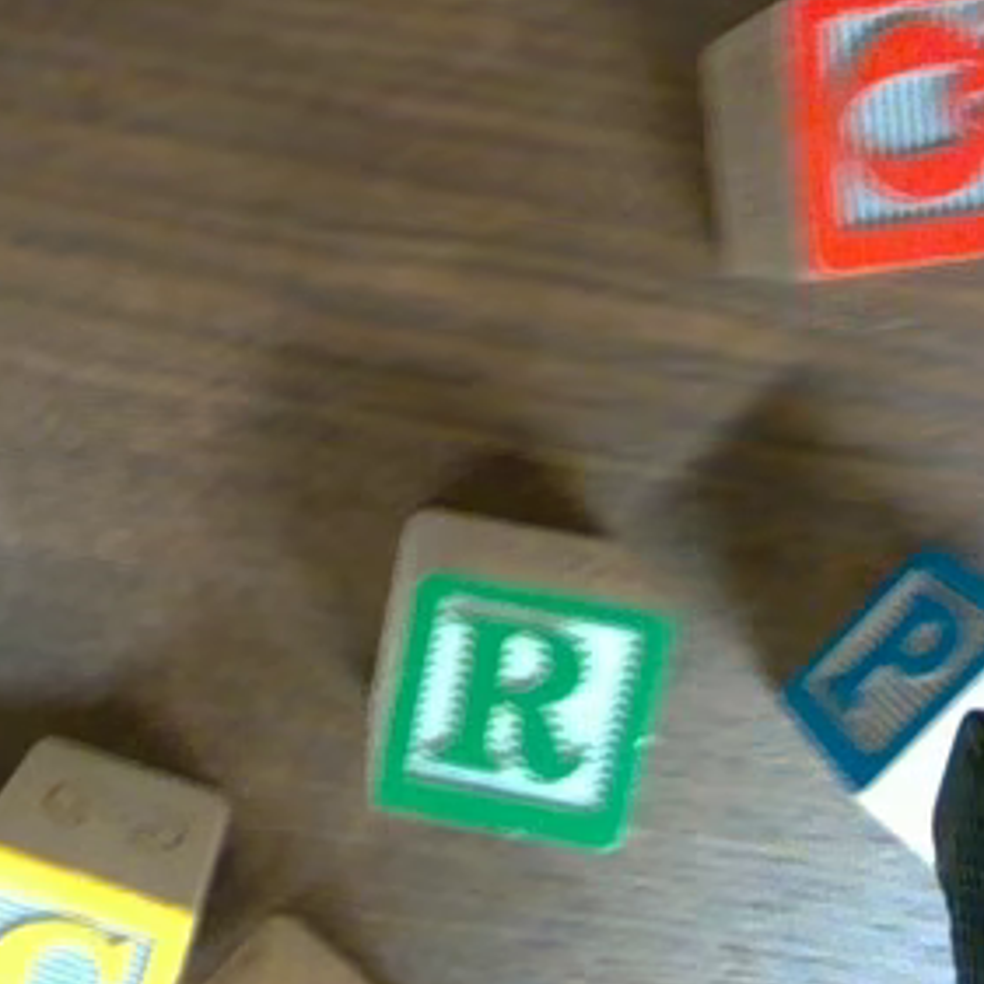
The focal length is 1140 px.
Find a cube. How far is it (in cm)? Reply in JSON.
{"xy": [527, 625], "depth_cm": 13.0}
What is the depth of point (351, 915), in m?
0.169
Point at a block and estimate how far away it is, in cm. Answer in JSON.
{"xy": [894, 89], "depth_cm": 11.8}
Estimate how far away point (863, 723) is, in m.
0.138
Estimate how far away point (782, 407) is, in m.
0.155
